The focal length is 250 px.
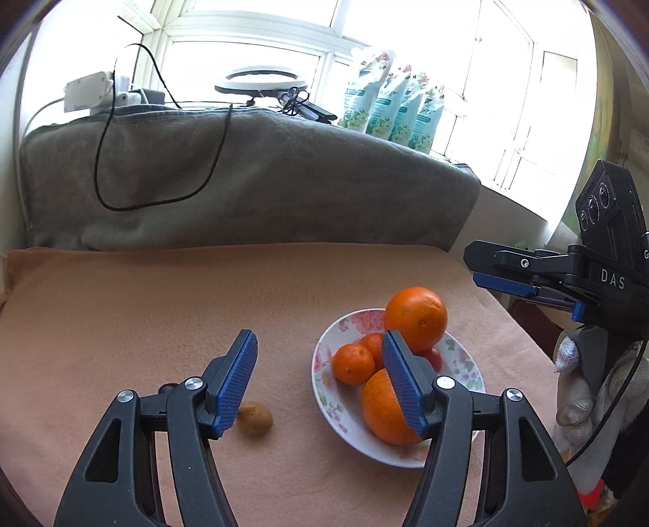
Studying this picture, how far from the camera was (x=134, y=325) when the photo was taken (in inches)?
7.98

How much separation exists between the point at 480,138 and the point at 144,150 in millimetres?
1826

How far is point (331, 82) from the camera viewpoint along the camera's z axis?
2.866 ft

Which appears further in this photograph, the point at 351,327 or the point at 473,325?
the point at 473,325

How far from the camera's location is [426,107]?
488 millimetres

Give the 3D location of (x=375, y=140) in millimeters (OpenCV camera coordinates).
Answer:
(81, -188, 324)

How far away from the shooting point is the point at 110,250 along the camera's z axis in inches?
10.05

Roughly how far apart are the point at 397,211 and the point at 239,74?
571 millimetres

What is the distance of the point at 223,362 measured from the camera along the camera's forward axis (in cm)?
8.8

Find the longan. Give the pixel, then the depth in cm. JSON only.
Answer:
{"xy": [254, 418], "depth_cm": 15.4}

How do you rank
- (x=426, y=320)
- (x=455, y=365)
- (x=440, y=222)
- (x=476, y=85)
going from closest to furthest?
(x=426, y=320) → (x=455, y=365) → (x=440, y=222) → (x=476, y=85)

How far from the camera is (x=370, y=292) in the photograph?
0.341 m

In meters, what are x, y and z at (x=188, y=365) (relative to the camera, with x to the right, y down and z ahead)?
(-0.120, 0.087, 0.193)

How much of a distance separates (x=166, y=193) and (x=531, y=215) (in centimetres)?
98.1

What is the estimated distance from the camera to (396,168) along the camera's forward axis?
35.2 cm

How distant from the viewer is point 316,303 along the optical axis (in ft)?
0.994

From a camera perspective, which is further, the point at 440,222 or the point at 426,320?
the point at 440,222

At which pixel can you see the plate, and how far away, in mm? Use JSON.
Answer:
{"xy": [321, 389], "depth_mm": 181}

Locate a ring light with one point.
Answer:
[260, 83]

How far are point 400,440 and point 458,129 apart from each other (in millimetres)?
1627
